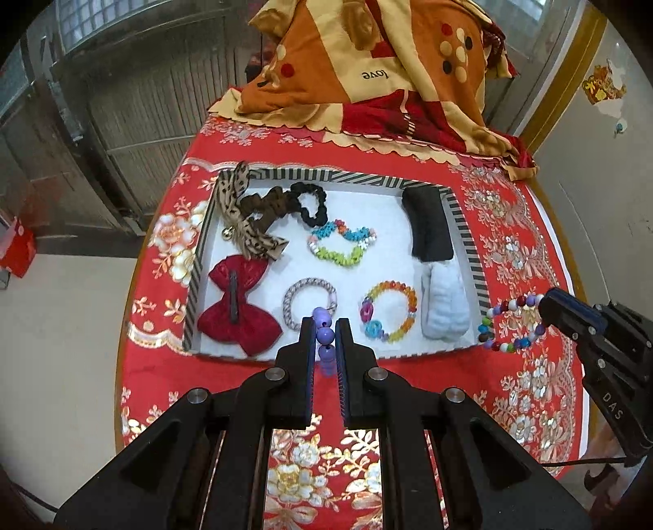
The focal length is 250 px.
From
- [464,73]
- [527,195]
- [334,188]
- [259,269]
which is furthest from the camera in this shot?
[527,195]

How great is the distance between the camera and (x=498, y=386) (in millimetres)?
241

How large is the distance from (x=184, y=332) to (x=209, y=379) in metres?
0.058

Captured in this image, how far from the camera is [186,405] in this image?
6.0cm

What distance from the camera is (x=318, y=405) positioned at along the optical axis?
0.722 ft

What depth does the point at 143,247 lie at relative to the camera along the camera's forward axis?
0.263m

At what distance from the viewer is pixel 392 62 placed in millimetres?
382

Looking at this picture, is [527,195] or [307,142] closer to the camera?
[307,142]

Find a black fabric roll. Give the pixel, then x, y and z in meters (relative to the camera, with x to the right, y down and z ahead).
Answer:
(428, 224), at (0.134, -0.053, 0.298)

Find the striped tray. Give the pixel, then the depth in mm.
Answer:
(463, 228), 304 mm

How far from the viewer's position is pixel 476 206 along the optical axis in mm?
376

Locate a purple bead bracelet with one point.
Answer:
(324, 336)

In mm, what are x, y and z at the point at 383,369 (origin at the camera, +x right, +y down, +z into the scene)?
(21, 36, 82)

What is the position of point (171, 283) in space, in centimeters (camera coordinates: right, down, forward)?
(-17.5, 1.9, 25.3)

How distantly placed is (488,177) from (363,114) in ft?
0.955

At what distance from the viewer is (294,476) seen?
182mm

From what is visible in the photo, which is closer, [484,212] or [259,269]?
[259,269]

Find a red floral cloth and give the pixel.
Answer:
(522, 253)

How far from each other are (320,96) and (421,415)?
19.65 inches

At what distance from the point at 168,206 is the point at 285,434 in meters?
0.307

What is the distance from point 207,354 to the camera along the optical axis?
0.647ft
